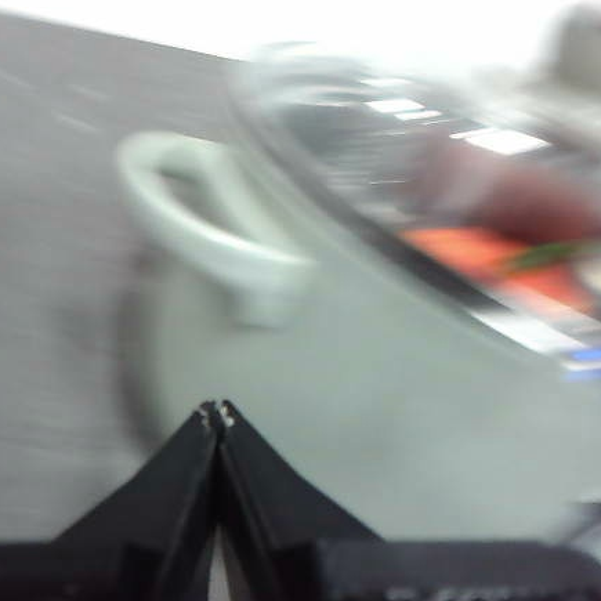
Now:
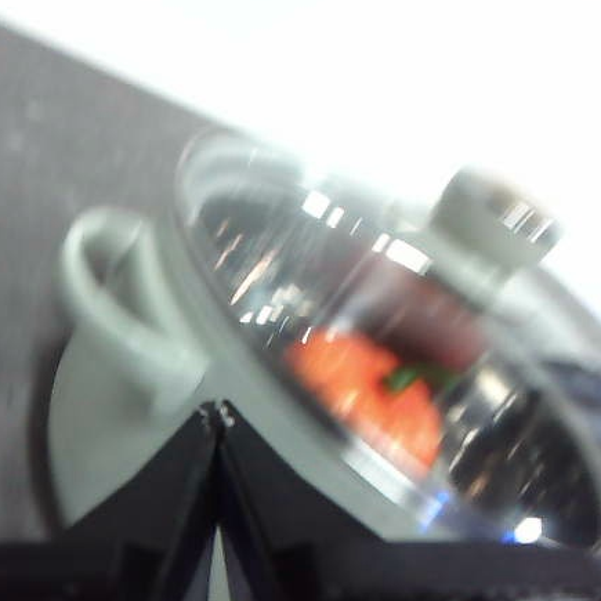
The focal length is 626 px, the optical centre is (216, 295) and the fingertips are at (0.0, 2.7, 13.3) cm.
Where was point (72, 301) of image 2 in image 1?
[142, 213]
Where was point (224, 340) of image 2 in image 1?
[329, 231]
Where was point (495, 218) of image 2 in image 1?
out of view
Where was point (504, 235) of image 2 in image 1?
out of view
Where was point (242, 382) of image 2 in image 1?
[358, 271]
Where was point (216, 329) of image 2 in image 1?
[317, 221]
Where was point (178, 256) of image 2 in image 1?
[256, 157]
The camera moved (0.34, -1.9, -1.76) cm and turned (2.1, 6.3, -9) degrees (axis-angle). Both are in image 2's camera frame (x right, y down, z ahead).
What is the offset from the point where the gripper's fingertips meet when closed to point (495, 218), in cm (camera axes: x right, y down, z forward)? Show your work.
Same point in image 1: out of view, so can't triangulate
Depth ≈ 22.9 cm
Right of the camera = (x − centre x) × depth / focal length = (495 − 216) × 22.9 / 626 = 10.2 cm
Down from the camera = (y − centre y) × depth / focal length = (218 − 295) × 22.9 / 626 = -2.8 cm
From the fingertips = (right, down, depth) − fingertips = (10.2, -2.8, 22.9) − (0.0, 2.7, 13.3) = (10.2, -5.5, 9.6) cm
Would the fingertips close on that exact spot? no
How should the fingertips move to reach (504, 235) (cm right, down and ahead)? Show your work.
Same point in image 1: out of view, so can't triangulate
Depth ≈ 22.7 cm
Right of the camera = (x − centre x) × depth / focal length = (504 − 216) × 22.7 / 626 = 10.4 cm
Down from the camera = (y − centre y) × depth / focal length = (235 − 295) × 22.7 / 626 = -2.2 cm
From the fingertips = (right, down, depth) − fingertips = (10.4, -2.2, 22.7) − (0.0, 2.7, 13.3) = (10.4, -4.9, 9.4) cm
Would the fingertips close on that exact spot? no
